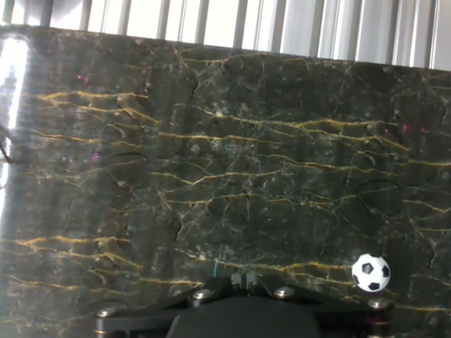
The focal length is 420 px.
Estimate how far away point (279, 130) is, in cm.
43.8
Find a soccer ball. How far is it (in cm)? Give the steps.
Location: (371, 271)
Edges: (358, 260), (385, 287)
Apparent size = √((385 - 358)² + (287 - 260)²) = 38 px
True size ≈ 3.4 cm
Depth = focal length × true size / apparent size = 420 × 3.4 / 38 = 37.6 cm
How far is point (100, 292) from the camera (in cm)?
42.5
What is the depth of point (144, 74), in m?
0.438
